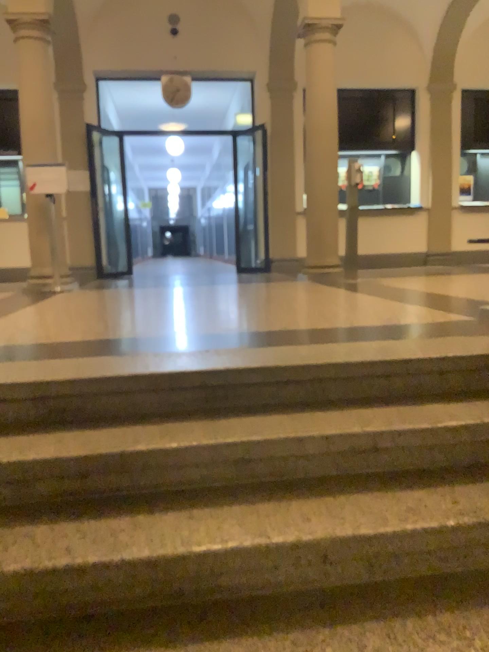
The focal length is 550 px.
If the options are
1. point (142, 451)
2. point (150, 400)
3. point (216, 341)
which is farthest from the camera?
point (216, 341)

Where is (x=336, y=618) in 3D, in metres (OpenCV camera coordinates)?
(0.22, 0.71, 1.29)

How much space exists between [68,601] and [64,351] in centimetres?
117

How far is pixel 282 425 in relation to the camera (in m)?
1.75

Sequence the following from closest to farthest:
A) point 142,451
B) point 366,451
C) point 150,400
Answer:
point 142,451
point 366,451
point 150,400

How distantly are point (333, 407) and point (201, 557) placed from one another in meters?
0.77

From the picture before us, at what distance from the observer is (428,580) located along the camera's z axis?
4.70 ft

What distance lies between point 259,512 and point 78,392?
801 millimetres

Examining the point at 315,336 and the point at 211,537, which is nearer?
the point at 211,537

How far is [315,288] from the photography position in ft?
14.6

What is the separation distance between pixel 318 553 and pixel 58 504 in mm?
754

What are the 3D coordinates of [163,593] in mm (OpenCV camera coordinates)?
(-201, 685, 1370)

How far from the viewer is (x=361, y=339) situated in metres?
2.32

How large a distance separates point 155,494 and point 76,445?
11.0 inches

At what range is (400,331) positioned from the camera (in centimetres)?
246

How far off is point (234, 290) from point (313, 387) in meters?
2.50

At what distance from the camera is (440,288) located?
4.00m

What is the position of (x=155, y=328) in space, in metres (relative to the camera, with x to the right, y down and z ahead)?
(-0.45, 0.05, 2.80)

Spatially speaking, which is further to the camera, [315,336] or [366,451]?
[315,336]

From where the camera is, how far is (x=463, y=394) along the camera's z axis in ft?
6.66

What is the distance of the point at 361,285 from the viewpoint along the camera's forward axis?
4.47m

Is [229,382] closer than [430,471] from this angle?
No

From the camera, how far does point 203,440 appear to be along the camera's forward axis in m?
1.68
